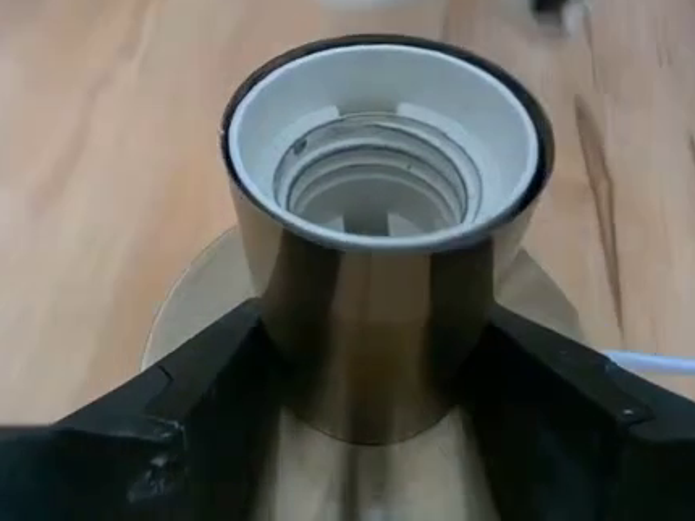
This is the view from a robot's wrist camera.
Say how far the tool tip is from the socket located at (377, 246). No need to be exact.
5 centimeters.
